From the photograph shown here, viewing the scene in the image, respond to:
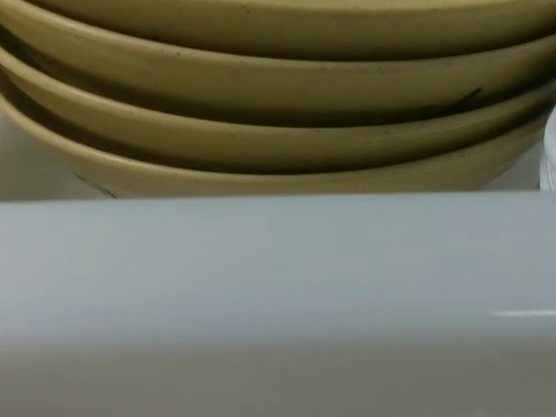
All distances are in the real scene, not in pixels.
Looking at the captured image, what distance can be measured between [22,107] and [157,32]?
0.079 m

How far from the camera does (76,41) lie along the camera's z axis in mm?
268

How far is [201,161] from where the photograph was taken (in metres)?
0.278

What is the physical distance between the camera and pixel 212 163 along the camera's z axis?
27.7cm

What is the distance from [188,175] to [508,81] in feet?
0.329

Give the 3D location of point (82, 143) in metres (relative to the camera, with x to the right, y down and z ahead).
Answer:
(-0.062, -0.021, 0.295)

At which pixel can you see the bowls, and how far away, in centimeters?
(284, 25), 24.6 centimeters

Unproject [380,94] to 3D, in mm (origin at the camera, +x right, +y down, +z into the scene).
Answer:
(29, -32, 259)

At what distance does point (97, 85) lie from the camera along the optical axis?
280 mm

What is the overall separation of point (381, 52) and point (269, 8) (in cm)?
3.5

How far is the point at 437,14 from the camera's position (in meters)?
0.246

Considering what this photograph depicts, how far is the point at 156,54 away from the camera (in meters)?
0.255

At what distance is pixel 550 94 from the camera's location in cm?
29.0

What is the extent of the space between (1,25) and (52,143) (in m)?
0.042

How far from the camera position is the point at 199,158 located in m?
0.276
